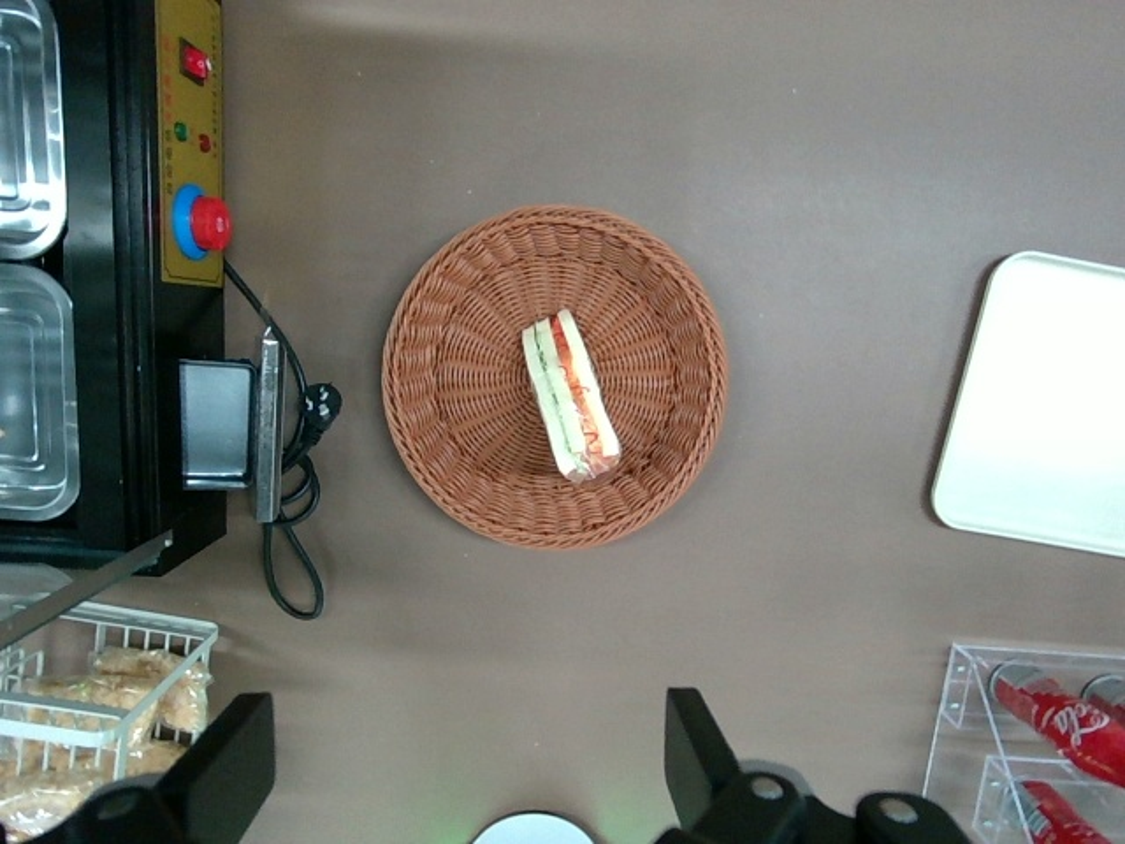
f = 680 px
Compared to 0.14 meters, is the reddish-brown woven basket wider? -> yes
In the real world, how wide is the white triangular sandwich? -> Around 0.05 meters across.
